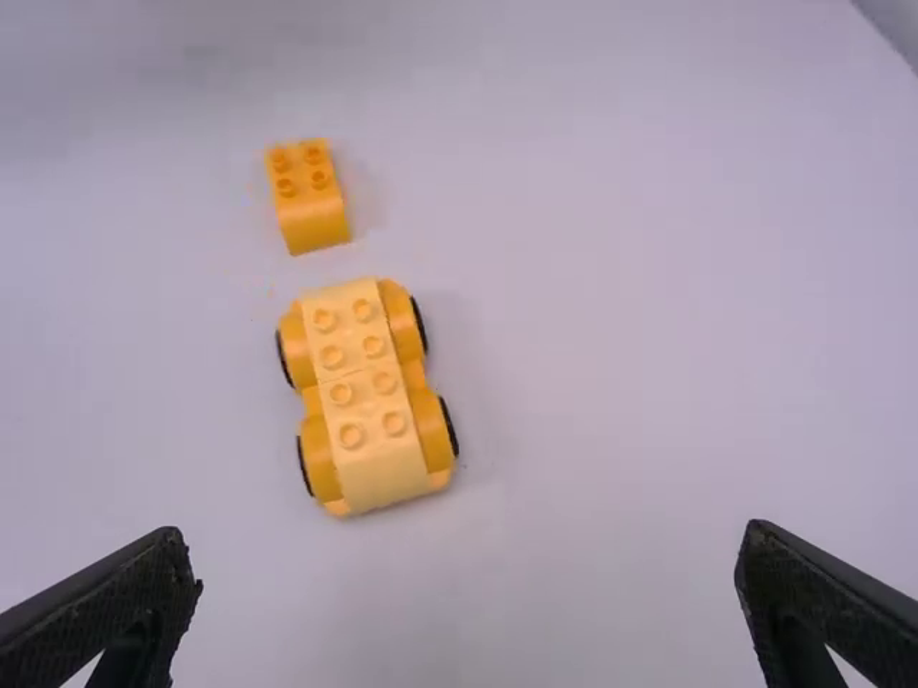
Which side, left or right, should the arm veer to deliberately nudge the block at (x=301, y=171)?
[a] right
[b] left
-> [b]
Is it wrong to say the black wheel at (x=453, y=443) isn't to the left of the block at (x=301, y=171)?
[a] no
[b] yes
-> [a]
